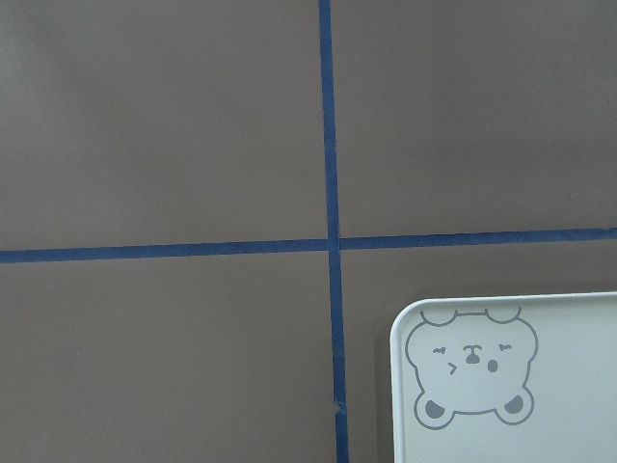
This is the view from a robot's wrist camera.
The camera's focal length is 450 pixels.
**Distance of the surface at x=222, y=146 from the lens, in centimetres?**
37.4 cm.

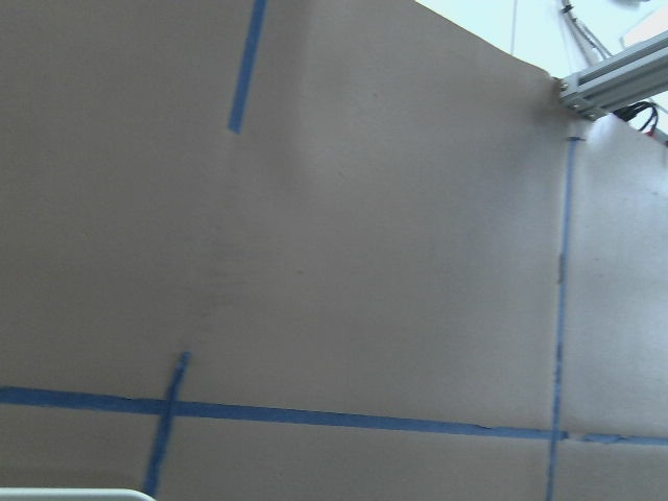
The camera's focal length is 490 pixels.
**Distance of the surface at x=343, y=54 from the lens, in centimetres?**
45.5 cm.

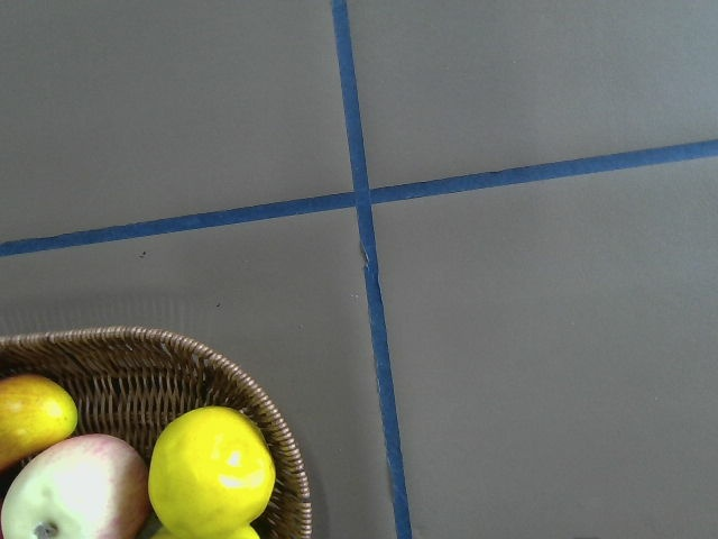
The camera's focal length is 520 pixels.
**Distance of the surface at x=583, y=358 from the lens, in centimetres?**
33.6 cm.

